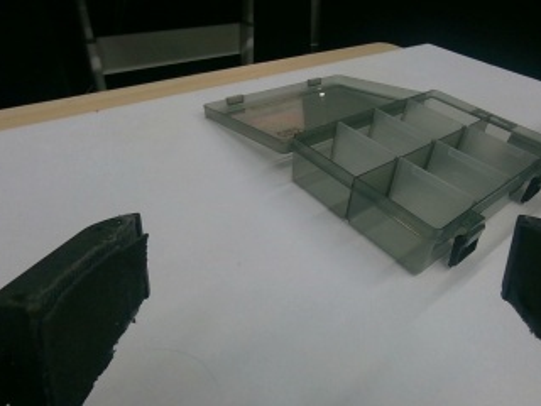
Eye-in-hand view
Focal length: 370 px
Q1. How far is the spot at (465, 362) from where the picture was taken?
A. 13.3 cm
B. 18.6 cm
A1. B

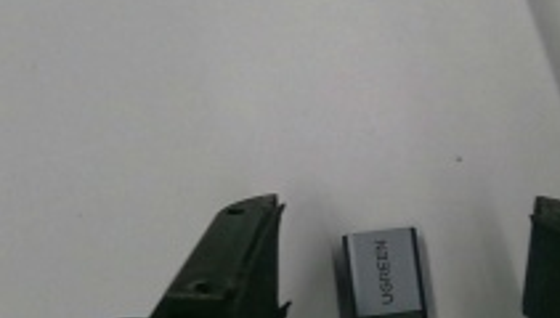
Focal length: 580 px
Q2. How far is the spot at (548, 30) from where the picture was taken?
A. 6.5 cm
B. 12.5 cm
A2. B

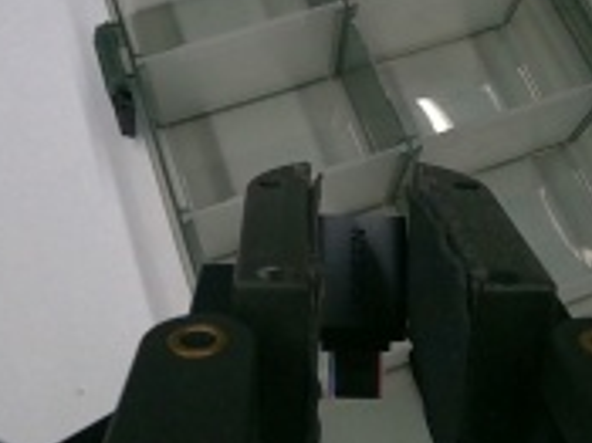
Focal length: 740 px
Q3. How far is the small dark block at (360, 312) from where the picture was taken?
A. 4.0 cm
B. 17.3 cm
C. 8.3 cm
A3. C

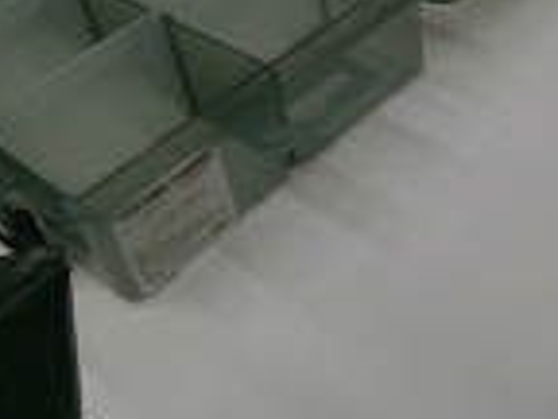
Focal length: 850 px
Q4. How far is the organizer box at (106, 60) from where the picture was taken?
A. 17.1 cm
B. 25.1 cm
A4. B

